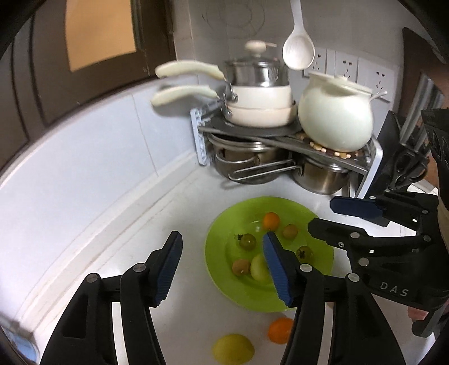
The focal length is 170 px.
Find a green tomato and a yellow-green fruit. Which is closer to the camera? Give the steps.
Green tomato: at (247, 241), depth ≈ 27.2 cm
Yellow-green fruit: at (259, 268), depth ≈ 21.0 cm
Compare the depths: 21.0 < 27.2
Closer: yellow-green fruit
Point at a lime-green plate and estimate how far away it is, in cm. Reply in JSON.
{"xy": [224, 222], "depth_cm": 31.3}
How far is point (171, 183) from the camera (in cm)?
41.2
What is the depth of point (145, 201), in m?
0.360
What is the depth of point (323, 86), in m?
0.202
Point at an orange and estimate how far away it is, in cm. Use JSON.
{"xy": [281, 330], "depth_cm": 15.0}
